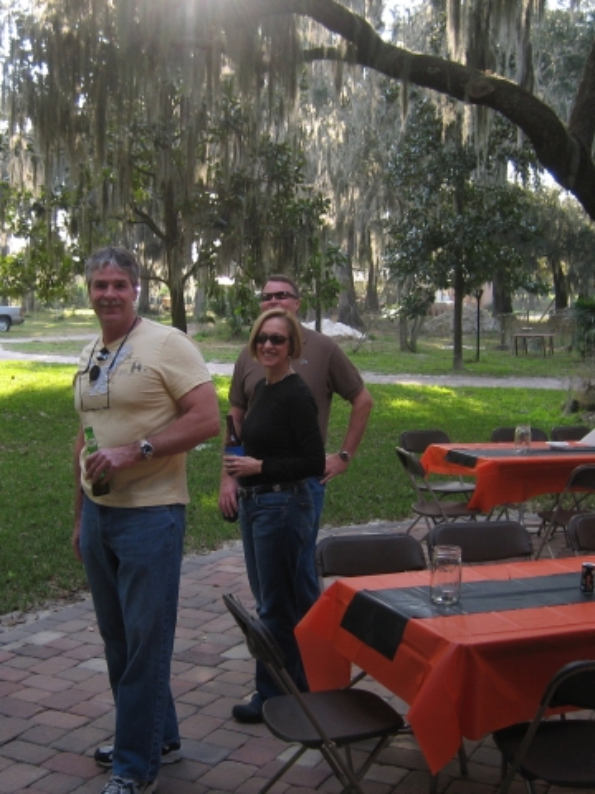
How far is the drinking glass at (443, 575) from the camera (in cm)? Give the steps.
Endpoints: (448, 545), (445, 606)
Real size ≈ 20.5 cm
Apparent size = √((448 − 445)² + (606 − 545)²) = 61 px
Focal length ≈ 960 px
Depth = focal length × real size ÷ apparent size = 960 × 20.5 ÷ 61 = 322.6 cm
